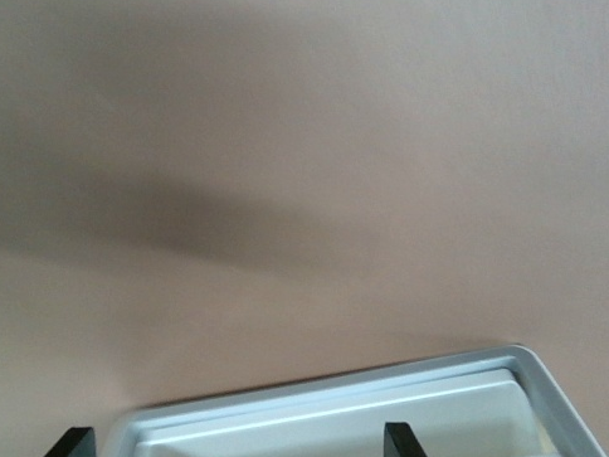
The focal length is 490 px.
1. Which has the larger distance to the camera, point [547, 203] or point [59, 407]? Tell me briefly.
point [59, 407]
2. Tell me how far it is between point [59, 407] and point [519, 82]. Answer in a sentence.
I'd say 36.6 cm.
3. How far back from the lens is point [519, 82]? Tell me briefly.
Depth: 24.8 cm.
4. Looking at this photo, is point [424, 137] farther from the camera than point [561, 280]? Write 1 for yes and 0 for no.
0
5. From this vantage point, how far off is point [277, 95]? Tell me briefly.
24.7 cm or so.
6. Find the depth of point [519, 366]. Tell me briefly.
30.7 cm from the camera.
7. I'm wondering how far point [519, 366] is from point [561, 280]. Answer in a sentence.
That's roughly 5.9 cm.
